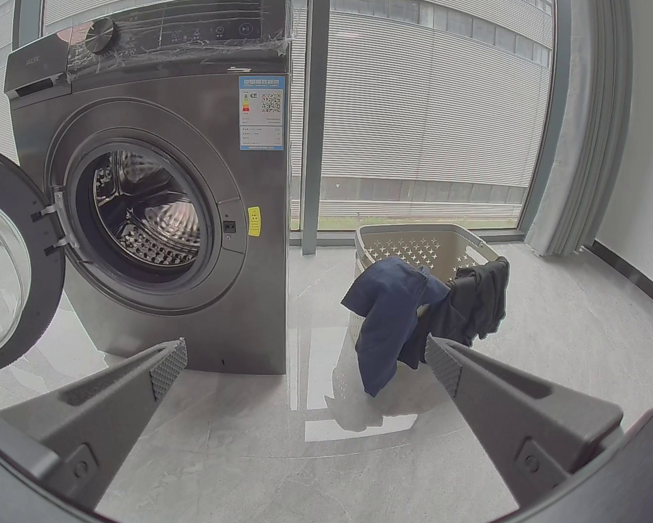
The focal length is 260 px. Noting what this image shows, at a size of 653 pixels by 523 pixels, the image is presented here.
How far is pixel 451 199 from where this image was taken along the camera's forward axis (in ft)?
4.486

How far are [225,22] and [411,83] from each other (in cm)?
104.6

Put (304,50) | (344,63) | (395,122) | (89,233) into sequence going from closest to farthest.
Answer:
(89,233)
(304,50)
(344,63)
(395,122)

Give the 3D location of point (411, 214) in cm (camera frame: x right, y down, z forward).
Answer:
(47.9, -25.2, 138.3)

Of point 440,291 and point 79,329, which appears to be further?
point 79,329

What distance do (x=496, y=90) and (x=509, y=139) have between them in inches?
11.95

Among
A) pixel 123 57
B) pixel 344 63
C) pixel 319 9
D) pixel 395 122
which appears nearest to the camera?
pixel 123 57

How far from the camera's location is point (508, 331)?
87.0cm

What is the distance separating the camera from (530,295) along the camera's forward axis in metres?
1.050

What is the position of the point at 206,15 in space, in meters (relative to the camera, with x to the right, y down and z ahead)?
(-0.159, -0.331, 0.223)

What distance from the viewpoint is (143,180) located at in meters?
0.491

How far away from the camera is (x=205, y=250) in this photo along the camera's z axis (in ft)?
1.440

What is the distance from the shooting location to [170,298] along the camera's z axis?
1.649 feet

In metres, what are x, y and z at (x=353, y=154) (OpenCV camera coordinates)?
(0.135, -0.503, 1.145)

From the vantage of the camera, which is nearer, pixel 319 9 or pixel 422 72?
pixel 319 9

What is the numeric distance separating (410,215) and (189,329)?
122.2cm

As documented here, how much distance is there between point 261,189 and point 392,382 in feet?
2.086

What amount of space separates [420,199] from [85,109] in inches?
55.82

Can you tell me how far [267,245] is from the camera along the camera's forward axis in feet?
1.454

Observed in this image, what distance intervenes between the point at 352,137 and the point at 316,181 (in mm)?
300

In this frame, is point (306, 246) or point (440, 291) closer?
point (440, 291)

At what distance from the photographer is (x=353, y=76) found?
93.4 centimetres

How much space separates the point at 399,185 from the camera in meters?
1.272
